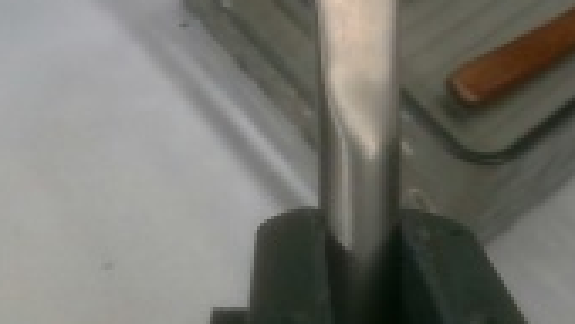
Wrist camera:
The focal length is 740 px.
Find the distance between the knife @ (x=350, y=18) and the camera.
0.090 m
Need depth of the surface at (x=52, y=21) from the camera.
0.289 m
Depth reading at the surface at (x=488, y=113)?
0.259 m
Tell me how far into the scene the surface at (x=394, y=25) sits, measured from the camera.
0.091 m
